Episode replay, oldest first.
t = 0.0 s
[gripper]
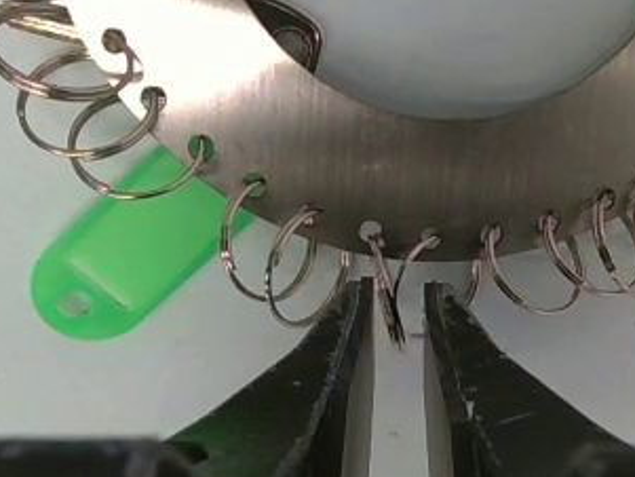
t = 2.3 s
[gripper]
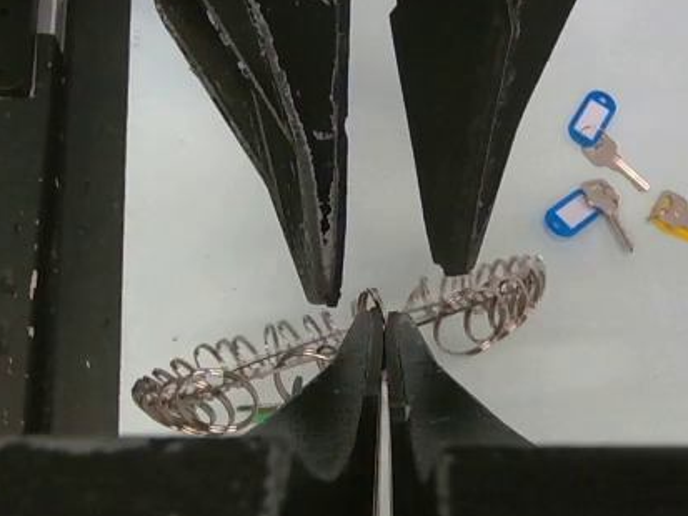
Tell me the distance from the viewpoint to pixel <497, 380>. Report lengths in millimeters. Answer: About 365 mm
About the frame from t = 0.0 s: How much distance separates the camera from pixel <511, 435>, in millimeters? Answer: About 78 mm
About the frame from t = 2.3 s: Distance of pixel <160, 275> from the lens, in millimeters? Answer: About 357 mm
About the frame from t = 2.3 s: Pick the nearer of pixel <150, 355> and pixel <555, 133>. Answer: Pixel <150, 355>
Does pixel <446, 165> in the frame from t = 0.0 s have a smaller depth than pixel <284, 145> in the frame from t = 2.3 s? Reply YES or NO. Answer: NO
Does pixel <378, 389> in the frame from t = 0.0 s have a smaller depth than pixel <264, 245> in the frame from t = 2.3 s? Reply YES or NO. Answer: YES
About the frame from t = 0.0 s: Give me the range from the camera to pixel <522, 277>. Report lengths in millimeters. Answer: About 167 mm
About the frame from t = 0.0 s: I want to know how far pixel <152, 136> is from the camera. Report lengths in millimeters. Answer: About 149 mm
